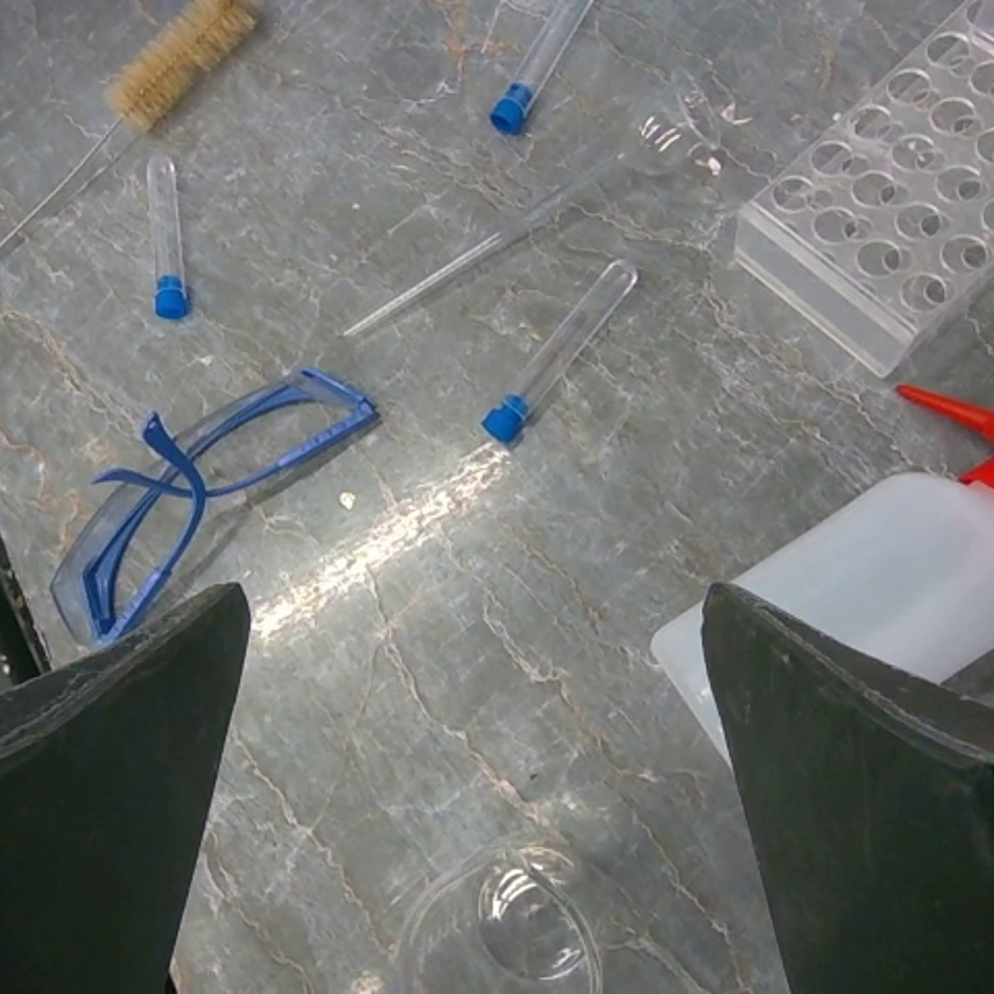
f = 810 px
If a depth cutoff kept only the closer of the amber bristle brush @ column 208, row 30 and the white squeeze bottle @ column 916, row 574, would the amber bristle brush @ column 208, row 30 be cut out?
yes

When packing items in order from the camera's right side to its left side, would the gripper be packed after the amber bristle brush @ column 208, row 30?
no

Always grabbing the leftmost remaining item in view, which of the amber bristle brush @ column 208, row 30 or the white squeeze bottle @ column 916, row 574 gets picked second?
the white squeeze bottle

